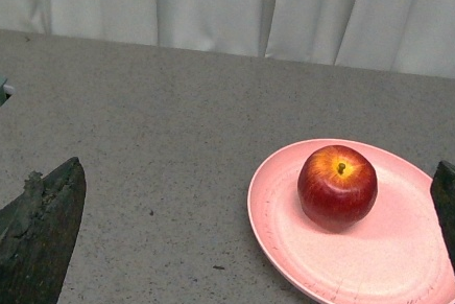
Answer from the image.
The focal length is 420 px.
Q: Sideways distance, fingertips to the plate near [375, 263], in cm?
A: Right 14.5 cm
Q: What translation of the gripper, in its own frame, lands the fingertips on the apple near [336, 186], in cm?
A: Right 10.6 cm, down 20.9 cm, forward 22.6 cm
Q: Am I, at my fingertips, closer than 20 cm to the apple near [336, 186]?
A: No
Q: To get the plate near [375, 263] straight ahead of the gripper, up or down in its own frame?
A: Down
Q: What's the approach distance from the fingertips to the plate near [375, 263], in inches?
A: 7.5 in
